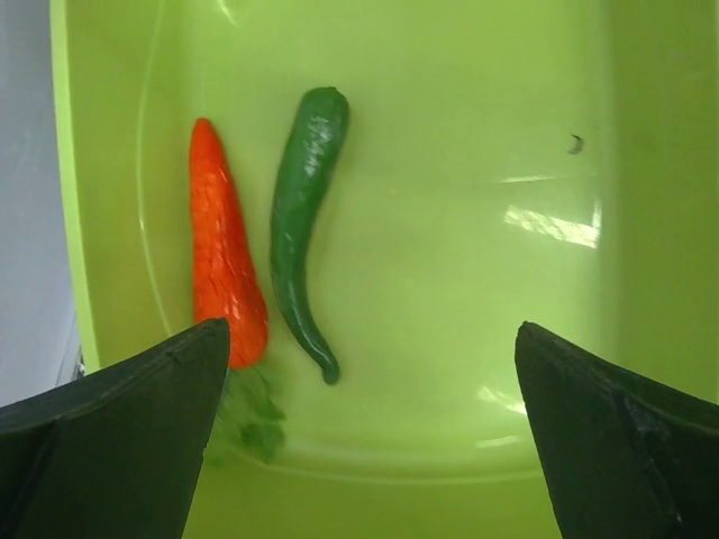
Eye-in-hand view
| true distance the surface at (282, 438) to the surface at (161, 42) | 24 cm |
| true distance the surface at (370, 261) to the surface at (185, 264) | 11 cm |
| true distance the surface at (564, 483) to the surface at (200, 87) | 28 cm |
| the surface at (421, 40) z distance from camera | 26 cm |
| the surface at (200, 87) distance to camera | 29 cm |
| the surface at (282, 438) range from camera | 29 cm |
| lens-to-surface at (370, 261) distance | 28 cm |
